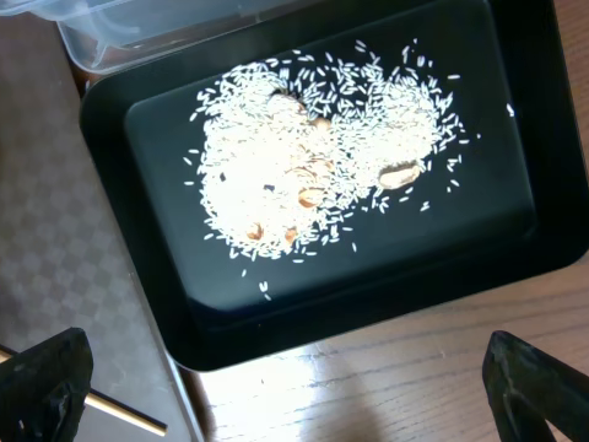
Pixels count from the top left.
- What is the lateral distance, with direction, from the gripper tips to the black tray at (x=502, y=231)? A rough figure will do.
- Right by 15 cm.
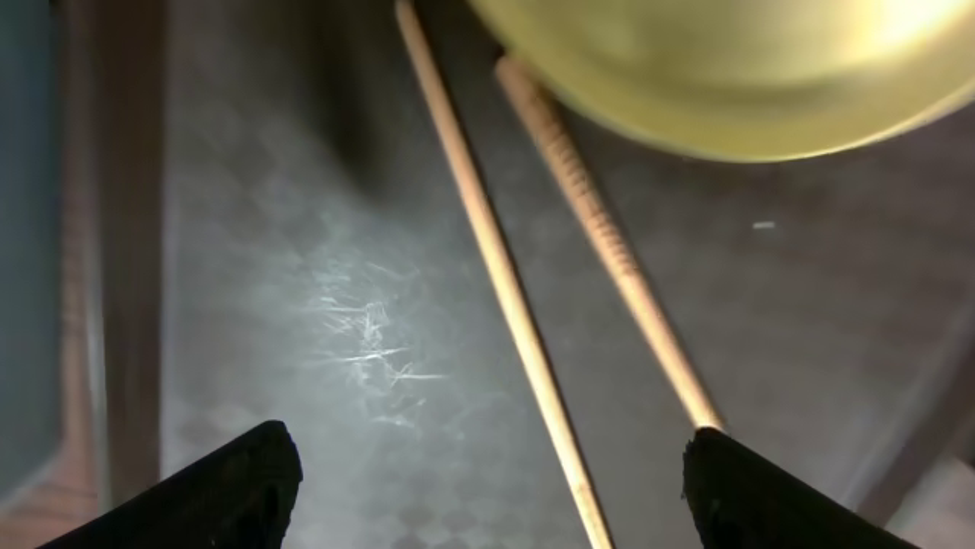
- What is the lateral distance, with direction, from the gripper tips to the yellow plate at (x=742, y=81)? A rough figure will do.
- Right by 7 cm.
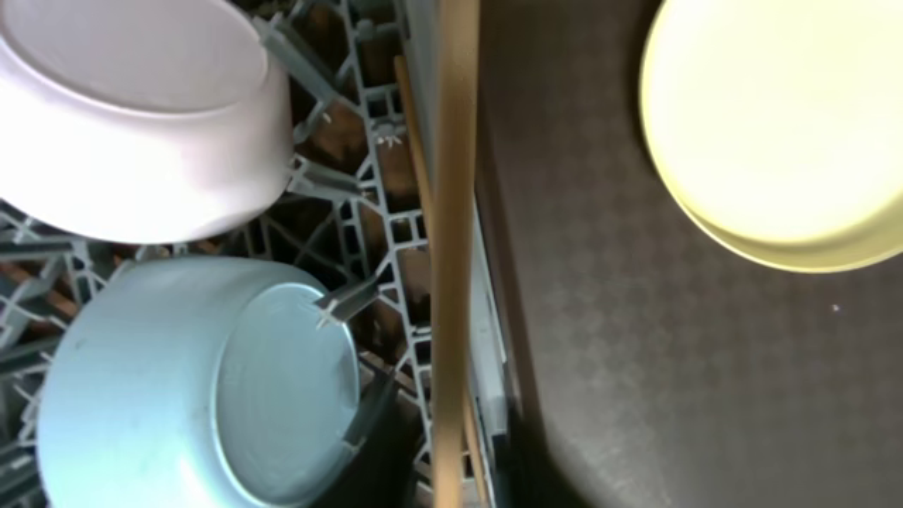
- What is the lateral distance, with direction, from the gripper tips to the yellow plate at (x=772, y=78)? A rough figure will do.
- Right by 17 cm.
